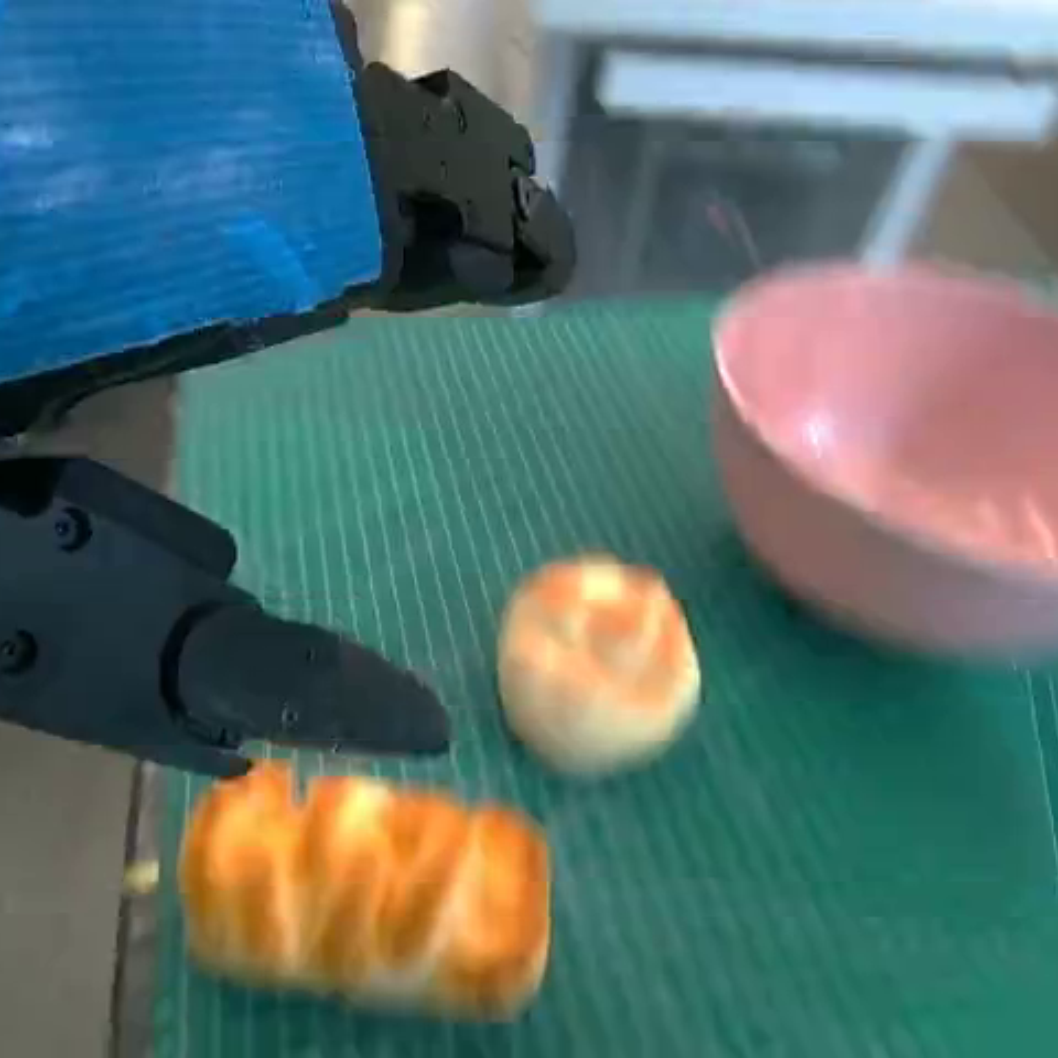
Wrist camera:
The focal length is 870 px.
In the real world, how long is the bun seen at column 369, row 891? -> Probably 10.8 cm.
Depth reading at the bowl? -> The depth is 42.6 cm.
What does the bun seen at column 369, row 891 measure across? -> 6.0 cm
